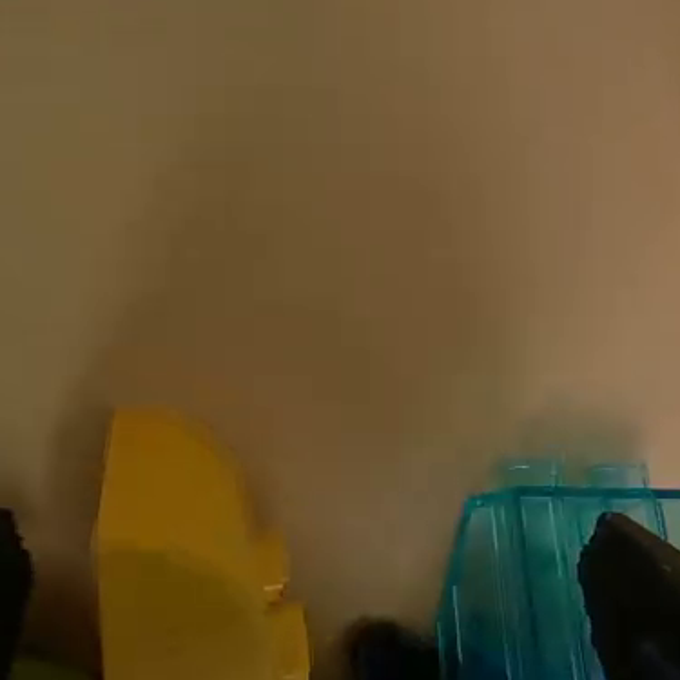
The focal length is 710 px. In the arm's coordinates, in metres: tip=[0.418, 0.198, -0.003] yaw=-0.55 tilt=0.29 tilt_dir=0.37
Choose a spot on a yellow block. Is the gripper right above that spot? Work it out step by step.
Yellow block: at (178, 588)
Going straight down, the gripper lands at: (282, 491)
Gap right in the image ≈ -0.017 m
Gap up in the image ≈ 0.007 m, after correcting for the viewing angle (in raw pixels, the point is below the landing spot)
Image right, in the arm's axes = (cos(yaw), sin(yaw)) = (cos(-0.55), sin(-0.55)) = (0.853, -0.523)
Image up, in the arm's axes = (-sin(yaw), cos(yaw)) = (0.523, 0.853)
Move = gap right * image right + gap up * image up = -0.017 * (0.853, -0.523) + 0.007 * (0.523, 0.853) = (-0.011, 0.015) m
New position = tip + move = (0.418, 0.198) + (-0.011, 0.015) = (0.407, 0.213) m
Length of the move = sqrt((-0.011)^2 + 0.015^2) = 0.019 m
Lined up (within 0.02 m)? 0.019 < 0.02, so yes
